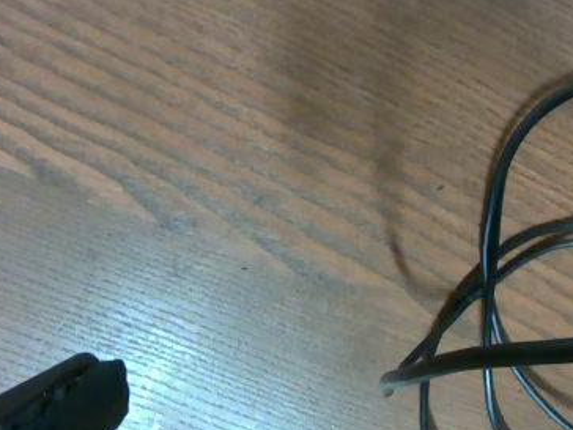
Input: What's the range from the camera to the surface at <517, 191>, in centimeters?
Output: 26.5 cm
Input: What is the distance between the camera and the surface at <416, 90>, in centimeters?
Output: 26.2 cm
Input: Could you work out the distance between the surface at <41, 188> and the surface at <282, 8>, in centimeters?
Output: 14.7 cm
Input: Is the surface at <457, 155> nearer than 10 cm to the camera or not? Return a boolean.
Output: False
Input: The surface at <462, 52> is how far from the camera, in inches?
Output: 10.3 in
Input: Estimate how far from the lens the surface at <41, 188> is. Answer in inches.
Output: 10.3 in
